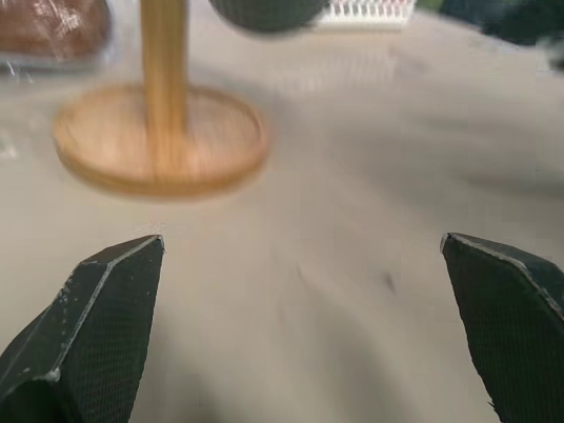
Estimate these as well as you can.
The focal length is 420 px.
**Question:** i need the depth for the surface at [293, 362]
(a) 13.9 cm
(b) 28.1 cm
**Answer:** a

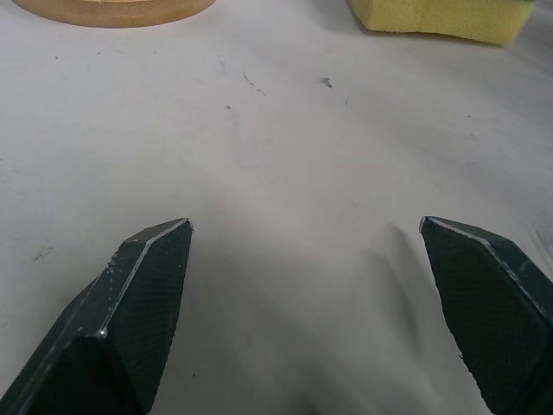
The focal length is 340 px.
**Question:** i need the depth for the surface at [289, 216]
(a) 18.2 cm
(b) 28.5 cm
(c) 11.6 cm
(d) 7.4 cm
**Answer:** c

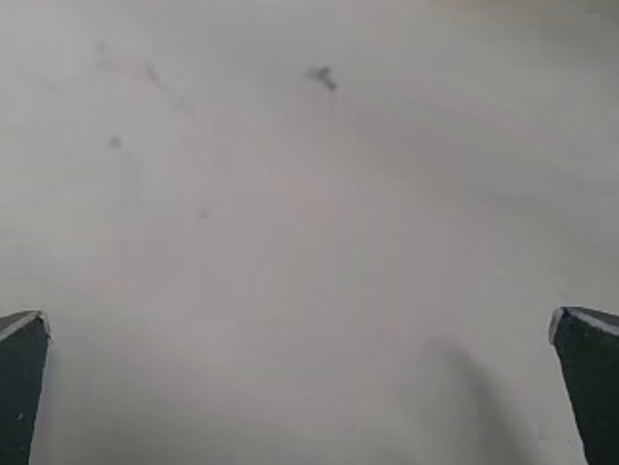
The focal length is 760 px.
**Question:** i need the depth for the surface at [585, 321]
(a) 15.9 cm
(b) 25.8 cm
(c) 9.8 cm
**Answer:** c

